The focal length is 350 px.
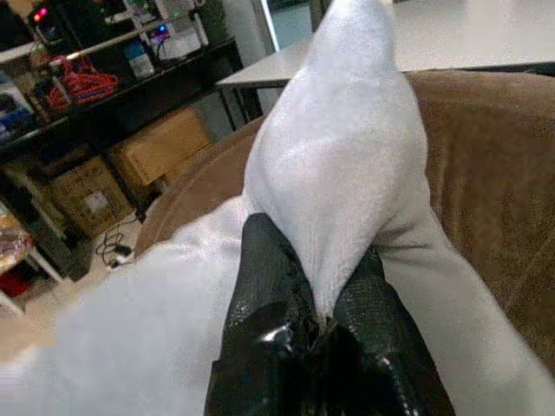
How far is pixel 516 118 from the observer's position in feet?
1.295

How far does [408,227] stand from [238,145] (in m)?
0.558

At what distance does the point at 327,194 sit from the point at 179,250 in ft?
0.249

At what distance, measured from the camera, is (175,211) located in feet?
2.009

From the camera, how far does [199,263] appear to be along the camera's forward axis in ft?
0.379

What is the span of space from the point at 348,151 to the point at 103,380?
0.097m

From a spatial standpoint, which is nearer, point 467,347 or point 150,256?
point 467,347

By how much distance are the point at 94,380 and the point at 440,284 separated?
10.6cm

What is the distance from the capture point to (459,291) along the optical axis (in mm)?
100

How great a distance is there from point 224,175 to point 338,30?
0.534 metres

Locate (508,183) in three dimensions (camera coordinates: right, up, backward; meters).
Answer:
(0.261, 0.024, -0.390)

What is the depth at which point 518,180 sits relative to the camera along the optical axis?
1.256 ft

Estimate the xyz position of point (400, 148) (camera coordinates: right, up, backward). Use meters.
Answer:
(0.025, 0.012, -0.072)

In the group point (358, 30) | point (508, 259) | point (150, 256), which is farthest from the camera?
point (508, 259)

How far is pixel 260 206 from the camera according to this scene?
0.281 feet

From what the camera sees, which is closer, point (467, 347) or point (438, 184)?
point (467, 347)

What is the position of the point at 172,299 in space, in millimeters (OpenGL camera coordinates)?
(-33, -30, -110)

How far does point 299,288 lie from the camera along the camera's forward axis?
62 mm

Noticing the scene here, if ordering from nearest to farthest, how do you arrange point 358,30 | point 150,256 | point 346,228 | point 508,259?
point 346,228 < point 358,30 < point 150,256 < point 508,259

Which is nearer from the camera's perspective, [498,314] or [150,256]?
[498,314]

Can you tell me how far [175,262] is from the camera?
120mm

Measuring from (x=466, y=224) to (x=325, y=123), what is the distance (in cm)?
42.1

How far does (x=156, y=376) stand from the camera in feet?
0.323
